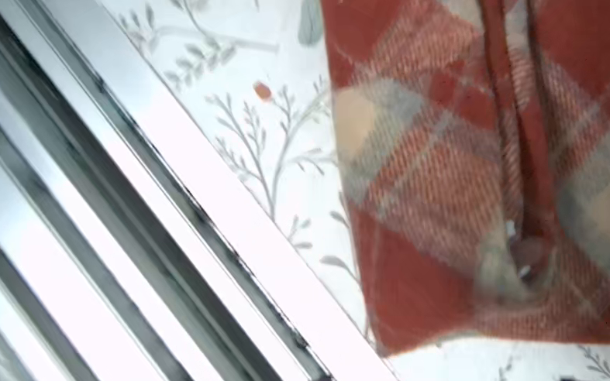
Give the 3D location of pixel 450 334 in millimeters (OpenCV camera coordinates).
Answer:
(56, 51, 198)

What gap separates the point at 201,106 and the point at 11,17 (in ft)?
0.310

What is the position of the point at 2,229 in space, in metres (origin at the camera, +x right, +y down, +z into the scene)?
(-0.120, 0.012, 0.270)

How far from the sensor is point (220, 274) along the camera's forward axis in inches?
9.85

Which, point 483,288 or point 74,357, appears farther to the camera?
point 74,357

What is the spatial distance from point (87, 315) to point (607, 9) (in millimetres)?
248

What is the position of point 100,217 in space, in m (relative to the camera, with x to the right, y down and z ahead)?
(-0.082, 0.008, 0.261)

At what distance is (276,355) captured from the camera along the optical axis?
0.241m

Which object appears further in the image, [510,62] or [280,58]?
[280,58]

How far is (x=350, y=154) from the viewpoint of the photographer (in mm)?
203

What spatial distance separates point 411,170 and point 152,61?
126mm

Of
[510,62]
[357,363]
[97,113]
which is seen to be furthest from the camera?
[97,113]

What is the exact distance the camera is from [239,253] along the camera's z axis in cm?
24.4

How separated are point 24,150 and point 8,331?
70 millimetres

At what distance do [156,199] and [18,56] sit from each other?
0.085 metres

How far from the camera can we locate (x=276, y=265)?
0.781 feet

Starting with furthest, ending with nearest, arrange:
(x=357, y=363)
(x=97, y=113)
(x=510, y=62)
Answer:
1. (x=97, y=113)
2. (x=357, y=363)
3. (x=510, y=62)

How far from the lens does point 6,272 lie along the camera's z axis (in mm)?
271

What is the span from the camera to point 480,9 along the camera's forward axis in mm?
182

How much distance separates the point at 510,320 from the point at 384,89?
9.6 cm

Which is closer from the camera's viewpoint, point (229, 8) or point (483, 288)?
point (483, 288)

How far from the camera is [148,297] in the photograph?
0.257m

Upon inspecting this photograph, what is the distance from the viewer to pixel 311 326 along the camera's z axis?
0.235 metres
